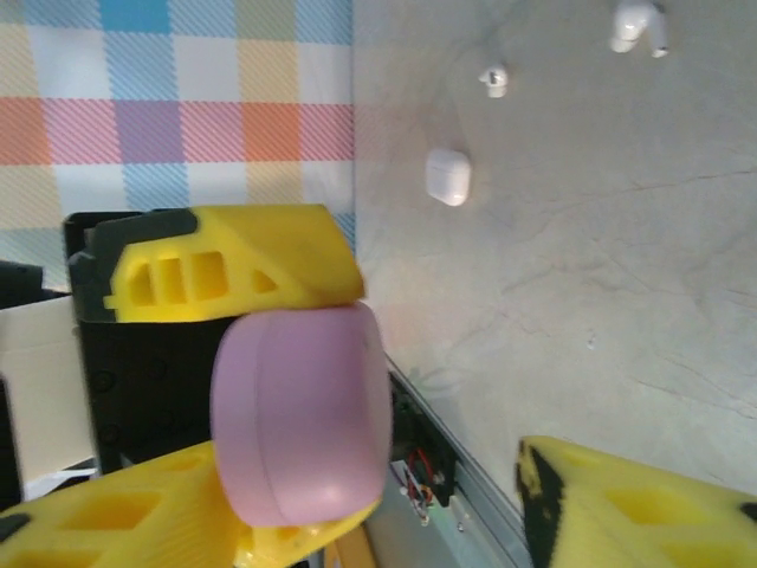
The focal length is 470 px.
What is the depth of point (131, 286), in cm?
11.0
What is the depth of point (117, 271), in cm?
11.2
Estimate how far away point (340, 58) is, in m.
0.724
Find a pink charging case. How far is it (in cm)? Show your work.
Position in the image: (301, 399)
Endpoints: (291, 312), (311, 522)
Size in pixels = sqrt((311 - 291)^2 + (522 - 312)^2) = 211 px
Real size: about 3.5 cm
Depth = focal length * real size / size in pixels = 470 * 3.5 / 211 = 7.8 cm
